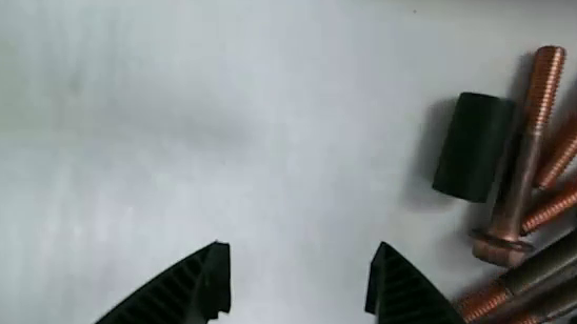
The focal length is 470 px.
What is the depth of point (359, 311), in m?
0.184
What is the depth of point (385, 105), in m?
0.171
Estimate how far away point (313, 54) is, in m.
0.169
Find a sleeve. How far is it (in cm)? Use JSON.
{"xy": [474, 146], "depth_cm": 15.9}
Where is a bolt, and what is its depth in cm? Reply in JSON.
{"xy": [523, 154], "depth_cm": 16.4}
